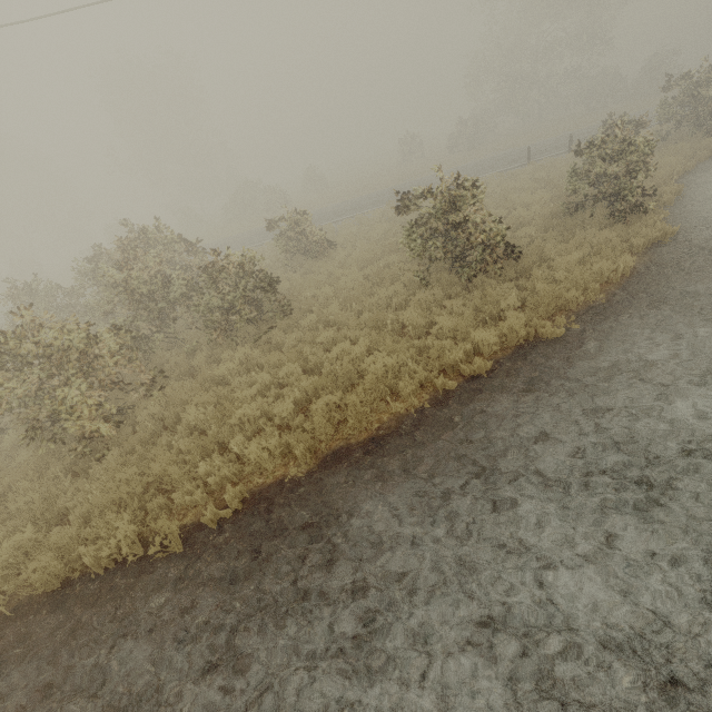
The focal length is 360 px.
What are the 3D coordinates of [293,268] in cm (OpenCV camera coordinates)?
(-267, -371, 1512)

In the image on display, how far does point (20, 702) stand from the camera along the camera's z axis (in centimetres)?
407

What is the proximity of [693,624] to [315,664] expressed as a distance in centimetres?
359

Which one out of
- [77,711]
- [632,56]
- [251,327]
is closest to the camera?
[77,711]

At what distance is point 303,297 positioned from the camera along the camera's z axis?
38.6ft

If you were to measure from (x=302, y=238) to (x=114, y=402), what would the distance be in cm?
902

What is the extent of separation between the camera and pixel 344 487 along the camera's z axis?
17.7 feet

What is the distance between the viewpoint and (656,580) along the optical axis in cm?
356

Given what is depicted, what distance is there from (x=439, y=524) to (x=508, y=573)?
0.92 meters

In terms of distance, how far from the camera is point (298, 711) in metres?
3.41

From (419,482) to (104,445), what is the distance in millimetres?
6609

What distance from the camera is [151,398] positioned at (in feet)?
27.1

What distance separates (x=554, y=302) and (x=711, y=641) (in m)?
5.99

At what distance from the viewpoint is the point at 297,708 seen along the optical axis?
11.3 ft

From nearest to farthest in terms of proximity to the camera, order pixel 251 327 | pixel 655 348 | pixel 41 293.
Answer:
1. pixel 655 348
2. pixel 251 327
3. pixel 41 293

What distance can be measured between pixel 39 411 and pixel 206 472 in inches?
149

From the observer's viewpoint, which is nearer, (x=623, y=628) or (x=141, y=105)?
(x=623, y=628)

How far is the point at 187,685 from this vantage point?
3805 mm

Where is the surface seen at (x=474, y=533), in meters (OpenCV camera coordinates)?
(1.45, 2.17, 4.36)

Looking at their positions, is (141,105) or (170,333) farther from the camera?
(141,105)

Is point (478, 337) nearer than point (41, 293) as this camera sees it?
Yes
